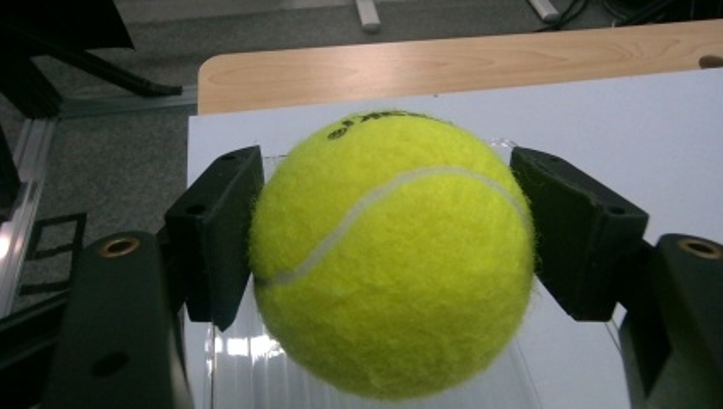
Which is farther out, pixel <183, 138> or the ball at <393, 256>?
pixel <183, 138>
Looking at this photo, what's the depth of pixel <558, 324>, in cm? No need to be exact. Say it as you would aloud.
twenty-two centimetres
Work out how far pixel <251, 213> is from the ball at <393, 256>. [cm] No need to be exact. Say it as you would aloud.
five centimetres
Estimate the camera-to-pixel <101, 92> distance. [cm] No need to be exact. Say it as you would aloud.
one hundred eighteen centimetres
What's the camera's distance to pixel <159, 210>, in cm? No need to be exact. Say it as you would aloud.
ninety-eight centimetres
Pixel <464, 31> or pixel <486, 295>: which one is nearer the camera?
pixel <486, 295>
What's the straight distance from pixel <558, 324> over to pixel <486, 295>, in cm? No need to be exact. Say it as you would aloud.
nineteen centimetres
